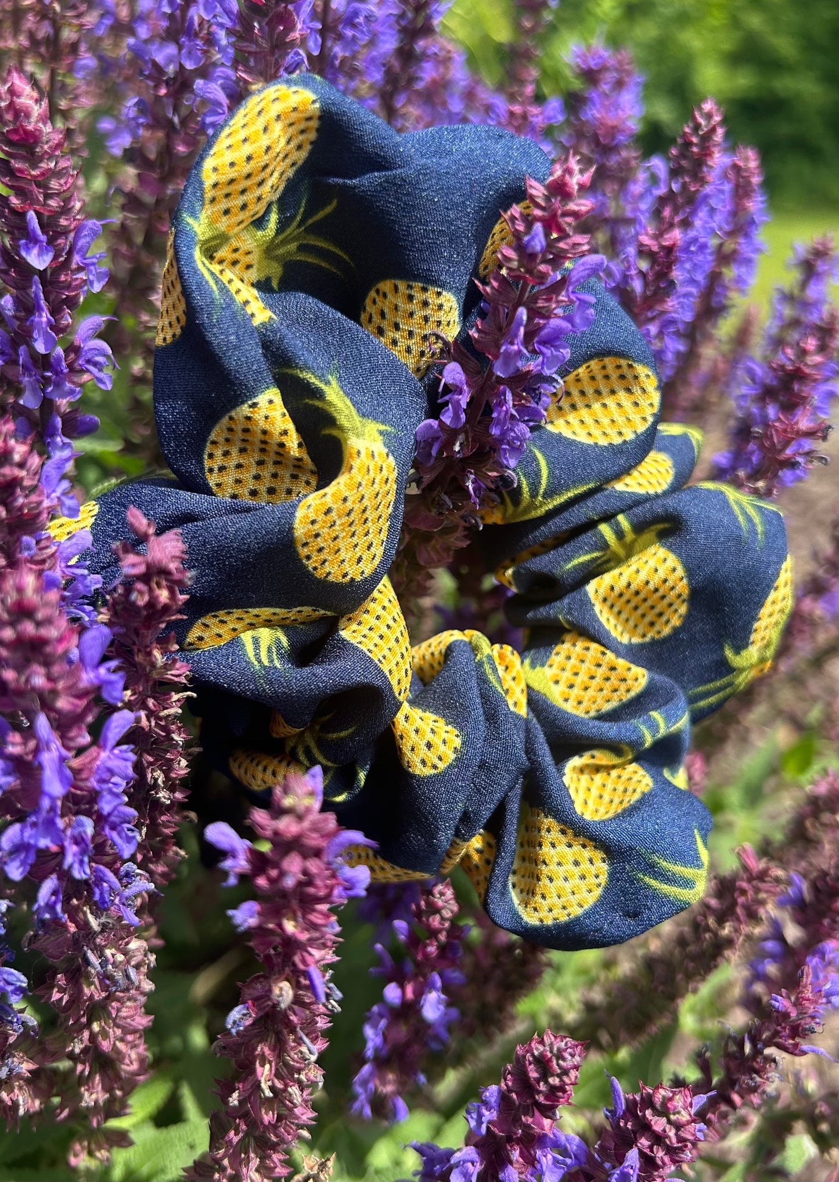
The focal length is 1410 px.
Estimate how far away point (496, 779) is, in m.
0.186
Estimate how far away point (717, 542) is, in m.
0.200
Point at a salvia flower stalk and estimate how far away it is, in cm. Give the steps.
Pixel: (503, 367)
Edges: (425, 565), (578, 165)
Size in the image = sqrt((578 - 425)^2 + (565 - 165)^2) = 428 px
Actual size ≈ 5.3 cm
Depth = focal length * actual size / size in the image = 1410 * 5.3 / 428 = 17.5 cm
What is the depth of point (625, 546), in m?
0.202
